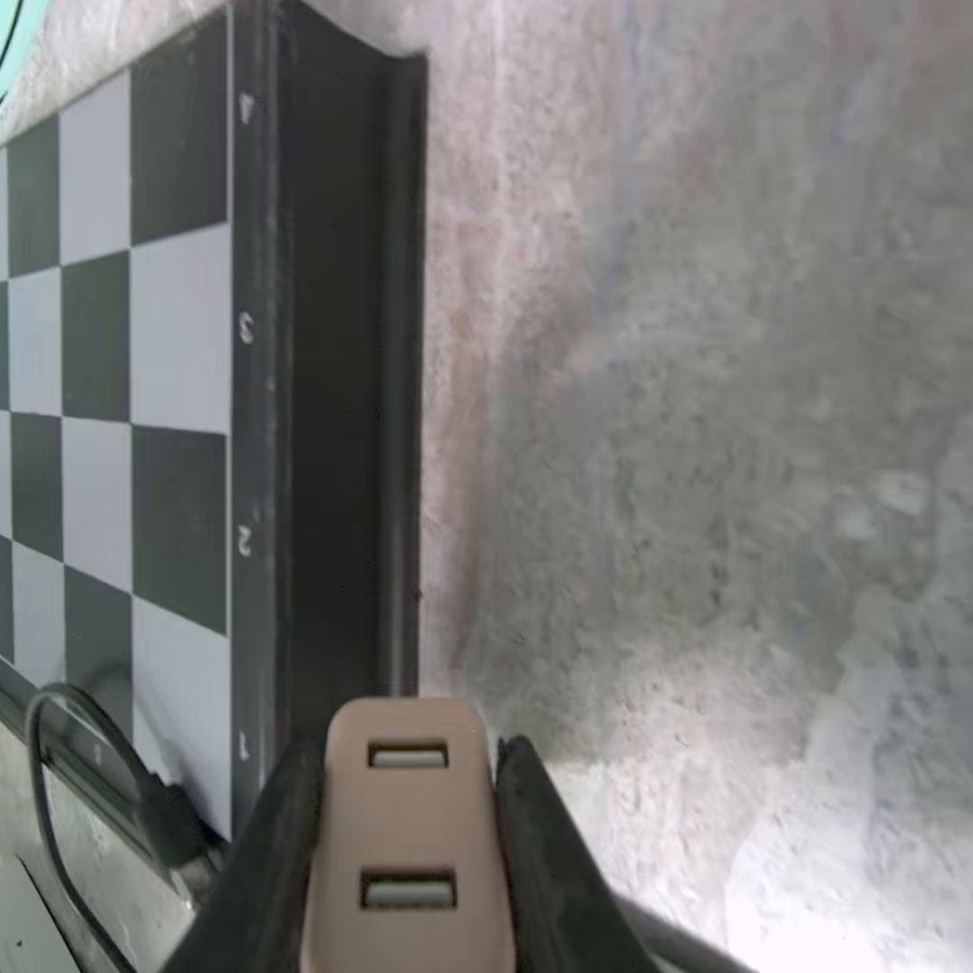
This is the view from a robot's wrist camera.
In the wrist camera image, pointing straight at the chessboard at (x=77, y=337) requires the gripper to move up.
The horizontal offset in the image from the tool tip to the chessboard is 3.5 in left.
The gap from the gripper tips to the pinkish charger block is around 0.6 in.
